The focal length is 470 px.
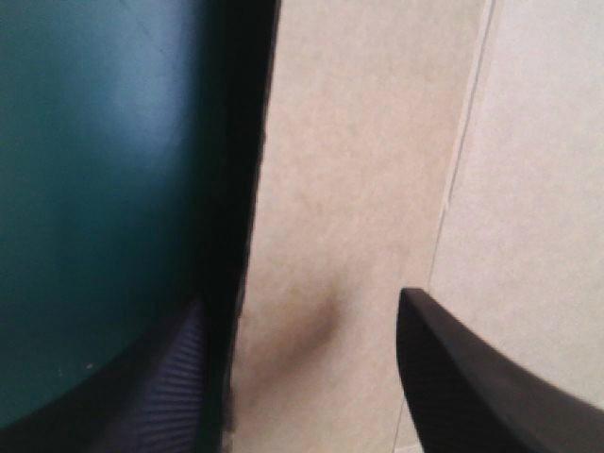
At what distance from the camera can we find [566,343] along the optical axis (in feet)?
0.741

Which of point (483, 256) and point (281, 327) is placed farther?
point (483, 256)

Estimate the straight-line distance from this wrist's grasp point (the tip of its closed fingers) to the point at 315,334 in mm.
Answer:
7

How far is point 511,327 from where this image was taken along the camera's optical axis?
8.06 inches

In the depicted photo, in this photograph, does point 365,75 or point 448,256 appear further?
point 448,256

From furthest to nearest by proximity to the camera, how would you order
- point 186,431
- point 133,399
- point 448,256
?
1. point 448,256
2. point 186,431
3. point 133,399

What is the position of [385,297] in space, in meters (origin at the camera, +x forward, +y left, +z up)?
(0.136, -0.025, -0.028)

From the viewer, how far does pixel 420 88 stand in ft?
0.402

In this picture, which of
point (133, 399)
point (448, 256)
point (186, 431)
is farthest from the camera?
point (448, 256)

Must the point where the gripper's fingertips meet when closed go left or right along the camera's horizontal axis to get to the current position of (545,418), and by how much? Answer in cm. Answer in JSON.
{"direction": "right", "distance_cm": 3.2}

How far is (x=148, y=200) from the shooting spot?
12.6 cm

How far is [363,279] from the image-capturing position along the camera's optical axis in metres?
0.129

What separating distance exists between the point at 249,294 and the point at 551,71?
135mm

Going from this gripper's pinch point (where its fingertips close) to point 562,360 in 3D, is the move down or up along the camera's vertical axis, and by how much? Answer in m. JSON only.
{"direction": "down", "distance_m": 0.045}

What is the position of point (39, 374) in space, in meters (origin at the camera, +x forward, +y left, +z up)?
(0.129, 0.071, -0.047)

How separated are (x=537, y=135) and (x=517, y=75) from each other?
2.6 cm

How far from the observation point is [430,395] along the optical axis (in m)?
0.095

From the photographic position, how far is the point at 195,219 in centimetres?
13.2

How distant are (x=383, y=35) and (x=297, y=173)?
1.53 inches

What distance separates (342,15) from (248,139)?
4.3cm

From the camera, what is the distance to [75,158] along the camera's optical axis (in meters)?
0.116

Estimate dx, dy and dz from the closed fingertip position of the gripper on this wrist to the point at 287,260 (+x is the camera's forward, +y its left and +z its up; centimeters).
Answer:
(-0.6, 0.4, 1.8)

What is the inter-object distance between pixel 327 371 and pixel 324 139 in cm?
6.5

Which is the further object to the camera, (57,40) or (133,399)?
(57,40)

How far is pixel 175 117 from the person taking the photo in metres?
0.122

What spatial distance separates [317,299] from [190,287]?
4.0cm

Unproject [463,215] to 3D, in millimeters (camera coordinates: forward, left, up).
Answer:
(173, -61, -5)
